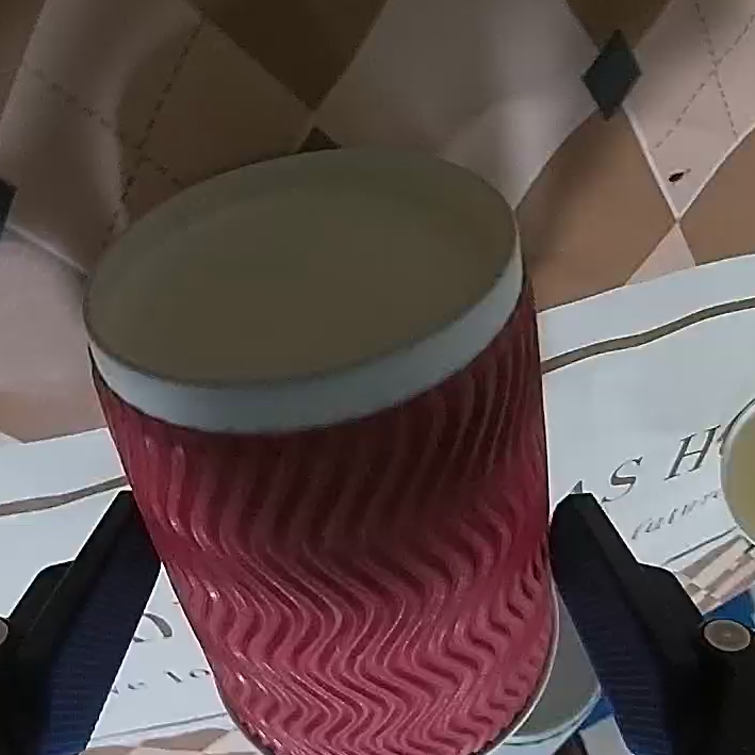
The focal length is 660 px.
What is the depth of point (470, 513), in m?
0.087
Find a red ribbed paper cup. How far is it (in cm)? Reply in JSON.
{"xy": [314, 333], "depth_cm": 7.9}
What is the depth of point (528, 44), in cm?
10.1
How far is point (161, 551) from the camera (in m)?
0.098
